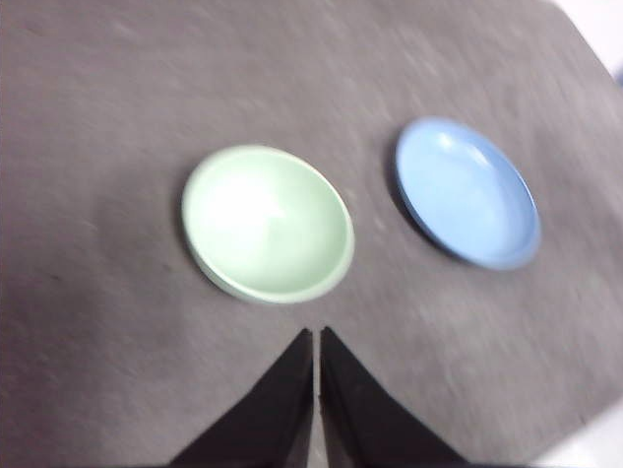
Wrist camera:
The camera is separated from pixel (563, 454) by 16.8 in.
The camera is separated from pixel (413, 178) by 20.4 in.
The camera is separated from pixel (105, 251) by 13.4 in.
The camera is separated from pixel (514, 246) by 20.5 in.
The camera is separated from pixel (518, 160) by 25.1 in.
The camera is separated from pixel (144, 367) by 12.4 in.
